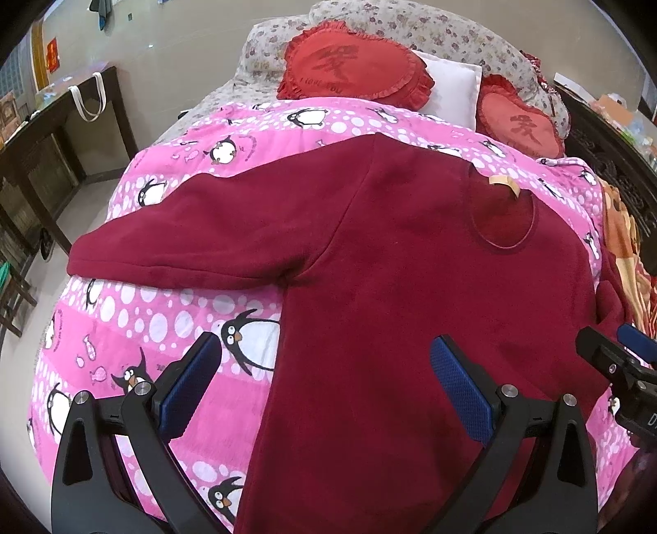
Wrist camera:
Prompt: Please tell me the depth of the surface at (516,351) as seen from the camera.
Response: 6.8 inches.

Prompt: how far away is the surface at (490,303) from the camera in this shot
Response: 7.8 inches.

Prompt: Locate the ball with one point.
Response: Not in view.

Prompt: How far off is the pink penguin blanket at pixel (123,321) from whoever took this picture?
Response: 6.5 inches.

